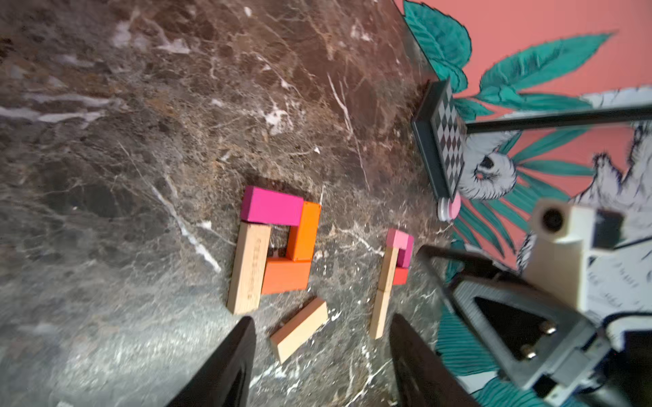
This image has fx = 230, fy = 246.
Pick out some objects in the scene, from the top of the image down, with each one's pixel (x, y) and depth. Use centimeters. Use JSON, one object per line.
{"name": "pink block", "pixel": [259, 205], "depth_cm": 20.5}
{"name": "wooden block", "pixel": [302, 238], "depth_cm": 24.6}
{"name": "pink block", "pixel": [396, 238], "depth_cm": 40.9}
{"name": "wooden block", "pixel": [253, 239], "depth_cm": 20.4}
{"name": "wooden block", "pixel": [401, 274], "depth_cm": 44.2}
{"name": "orange block", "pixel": [282, 275], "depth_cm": 23.1}
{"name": "wooden block", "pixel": [386, 280], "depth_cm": 40.2}
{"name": "wooden block", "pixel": [381, 300], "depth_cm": 39.8}
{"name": "wooden block", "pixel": [286, 340], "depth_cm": 24.5}

